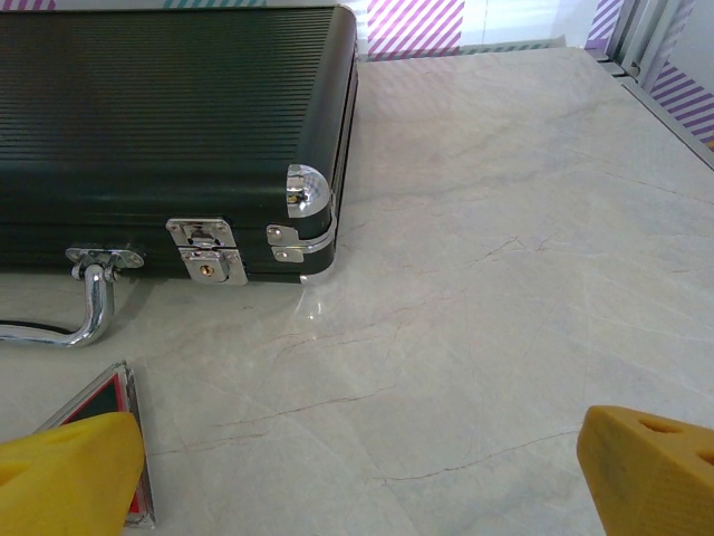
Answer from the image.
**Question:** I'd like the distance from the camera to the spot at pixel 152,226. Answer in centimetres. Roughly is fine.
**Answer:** Roughly 18 centimetres from the viewpoint.

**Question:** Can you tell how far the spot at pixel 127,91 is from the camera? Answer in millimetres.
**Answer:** Roughly 224 millimetres from the viewpoint.

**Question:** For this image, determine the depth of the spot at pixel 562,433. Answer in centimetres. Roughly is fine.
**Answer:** Its depth is about 17 centimetres.

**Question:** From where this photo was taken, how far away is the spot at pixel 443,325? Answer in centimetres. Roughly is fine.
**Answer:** The camera is 20 centimetres from the spot at pixel 443,325.

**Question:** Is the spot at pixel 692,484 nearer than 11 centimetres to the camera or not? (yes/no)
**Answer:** yes

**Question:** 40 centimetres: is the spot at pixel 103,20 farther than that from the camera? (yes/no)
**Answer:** no

